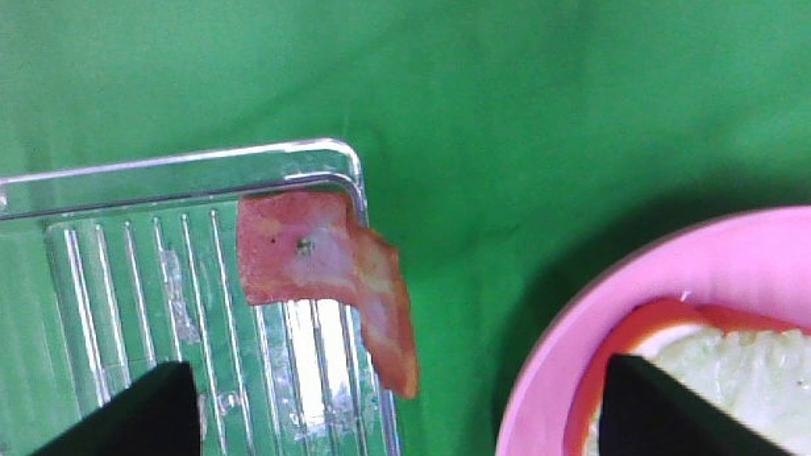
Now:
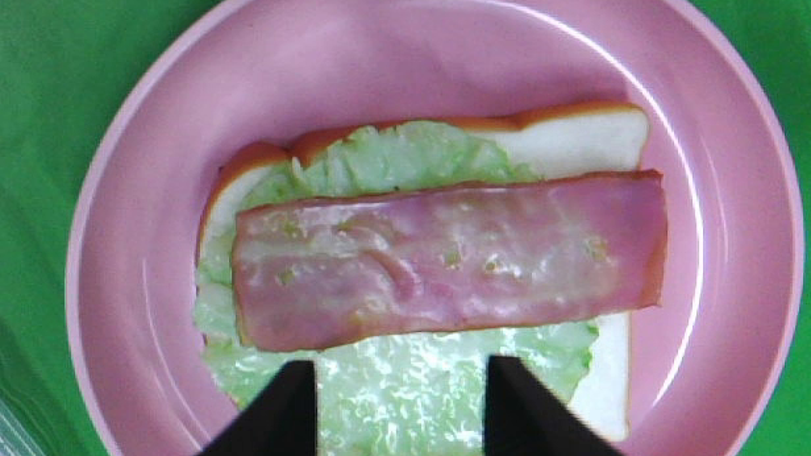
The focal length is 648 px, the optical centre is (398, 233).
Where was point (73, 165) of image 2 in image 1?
[531, 263]
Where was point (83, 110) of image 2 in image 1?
[558, 228]
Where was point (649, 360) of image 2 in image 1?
out of view
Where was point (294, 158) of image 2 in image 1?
[731, 331]
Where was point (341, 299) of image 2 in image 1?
hidden
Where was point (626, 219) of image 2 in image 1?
out of view
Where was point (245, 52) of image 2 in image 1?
[722, 240]
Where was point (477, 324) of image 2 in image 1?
out of view
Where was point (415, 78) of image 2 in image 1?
out of view
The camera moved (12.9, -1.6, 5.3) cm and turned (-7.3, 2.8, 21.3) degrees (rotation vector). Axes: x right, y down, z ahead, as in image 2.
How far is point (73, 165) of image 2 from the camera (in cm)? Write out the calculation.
Same point in image 1: (531, 263)
Lens distortion: small
With the camera's turn undone = (531, 263) rotated by (7.3, -2.8, -21.3) degrees = (486, 138)
Parallax in x = 486 - 73 = 413 px
Pixels from centre = 486 - 398 = 88 px
Depth = (focal length * move right - pixels from centre * move ahead) / parallax = (648 * 12.9 - 88 * 5.3) / 413 = (8359.2 - 466.4) / 413 = 7892.8 / 413 = 19.1 cm
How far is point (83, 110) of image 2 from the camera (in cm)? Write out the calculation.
Same point in image 1: (558, 228)
Lens distortion: small
With the camera's turn undone = (558, 228) rotated by (7.3, -2.8, -21.3) degrees = (500, 95)
Parallax in x = 500 - 83 = 417 px
Pixels from centre = 500 - 398 = 102 px
Depth = (focal length * move right - pixels from centre * move ahead) / parallax = (648 * 12.9 - 102 * 5.3) / 417 = (8359.2 - 540.6) / 417 = 7818.6 / 417 = 18.7 cm
